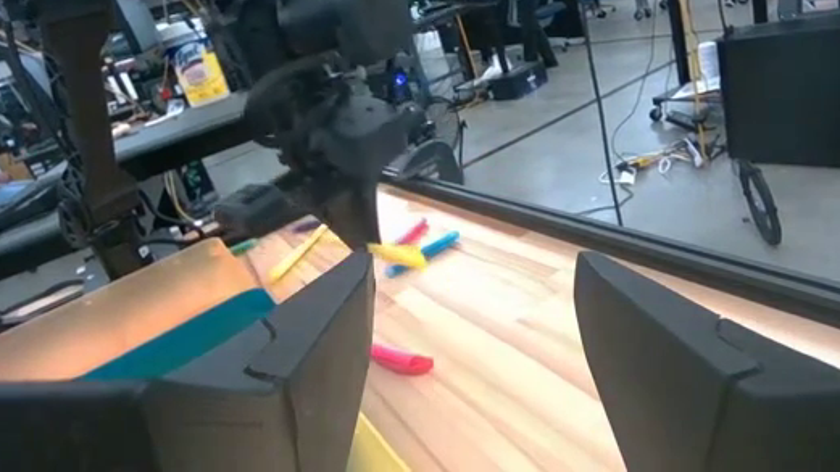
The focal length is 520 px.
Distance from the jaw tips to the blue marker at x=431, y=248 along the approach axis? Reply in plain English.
The blue marker at x=431, y=248: 0.389m.
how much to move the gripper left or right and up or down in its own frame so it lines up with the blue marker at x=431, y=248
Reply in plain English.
It's 0.009m left and 0.197m down in the gripper's frame.
